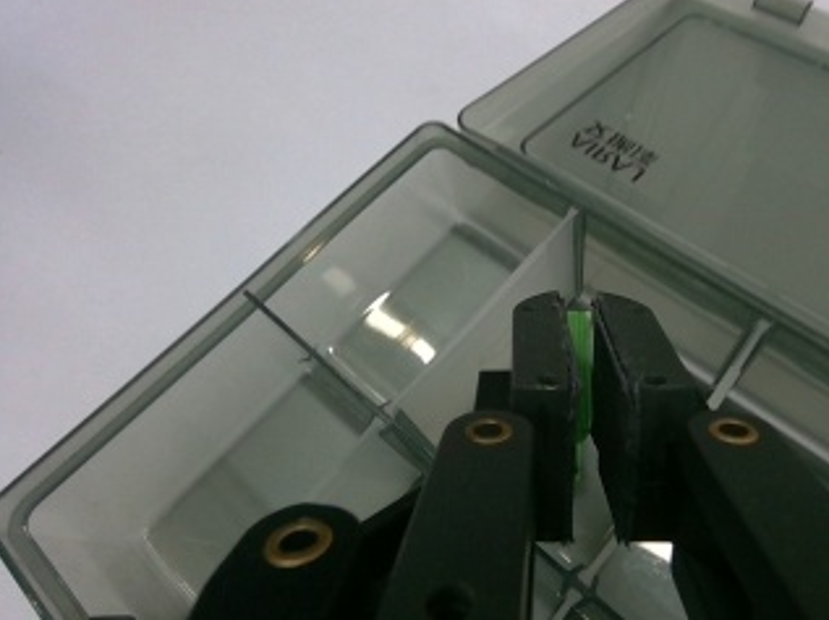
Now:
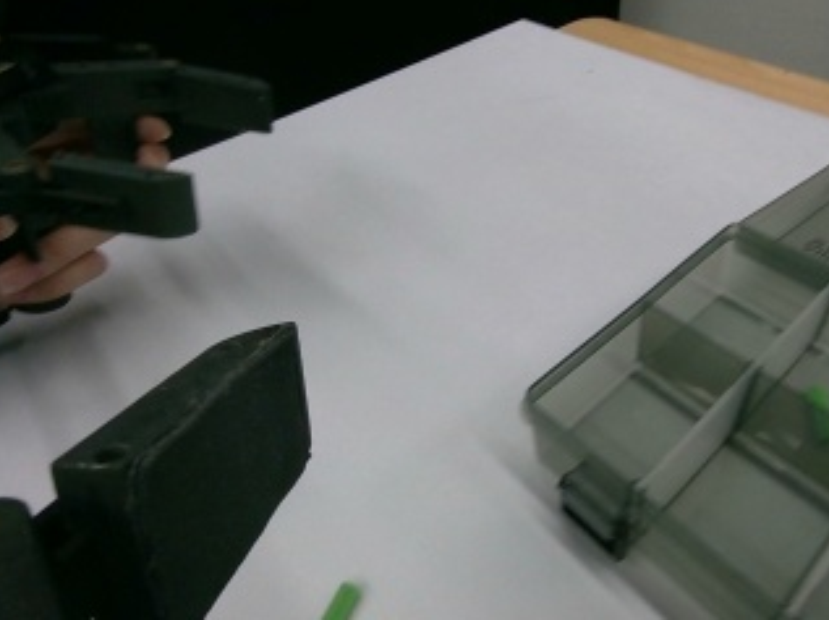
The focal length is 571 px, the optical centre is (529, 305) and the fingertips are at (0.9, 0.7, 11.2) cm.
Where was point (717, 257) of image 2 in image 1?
[422, 174]
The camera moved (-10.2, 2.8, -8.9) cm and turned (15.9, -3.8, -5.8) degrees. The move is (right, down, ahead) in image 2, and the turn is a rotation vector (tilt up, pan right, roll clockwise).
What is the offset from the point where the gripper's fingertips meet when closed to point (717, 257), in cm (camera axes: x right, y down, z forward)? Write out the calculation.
Same point in image 1: (422, 174)
Lens distortion: small
Corrected for the turn = (422, 174) rotated by (-15.9, 3.8, 5.8) degrees = (469, 327)
Parallax in x = 469 - 717 = -248 px
Pixels from centre = 469 - 529 = -60 px
Depth = (focal length * move right - pixels from centre * move ahead) / parallax = (571 * (-10.2) - (-60) * (-8.9)) / (-248) = (-5824.2 - 534) / (-248) = -6358.2 / (-248) = 25.6 cm
Right of the camera = (x - centre x) * depth / focal length = (717 - 529) * 25.6 / 571 = 8.4 cm
Down from the camera = (y - centre y) * depth / focal length = (257 - 305) * 25.6 / 571 = -2.2 cm
From the fingertips = (right, down, depth) - fingertips = (8.4, -2.2, 25.6) - (0.9, 0.7, 11.2) = (7.5, -2.9, 14.4) cm
Would the fingertips close on that exact spot? no
